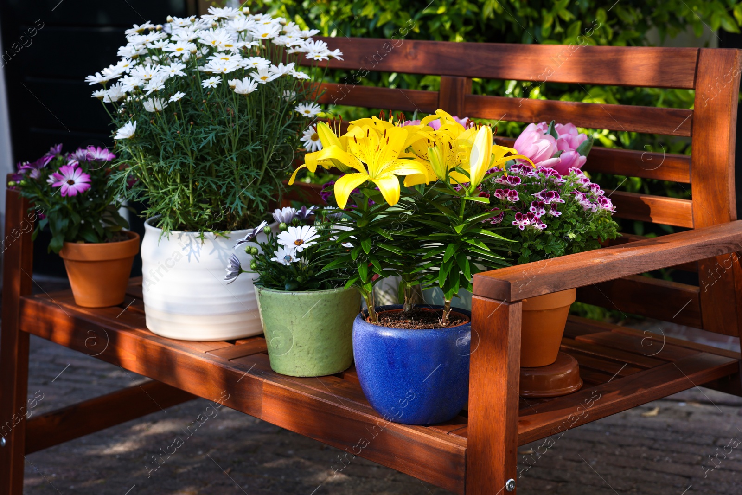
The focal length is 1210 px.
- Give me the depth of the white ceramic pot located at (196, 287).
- 209.1 cm
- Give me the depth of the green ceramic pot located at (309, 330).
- 192.7 cm
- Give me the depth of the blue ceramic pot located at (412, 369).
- 172.5 cm
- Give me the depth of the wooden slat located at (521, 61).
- 228.2 cm
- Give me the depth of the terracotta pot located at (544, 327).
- 191.3 cm
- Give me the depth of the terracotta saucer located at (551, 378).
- 191.1 cm
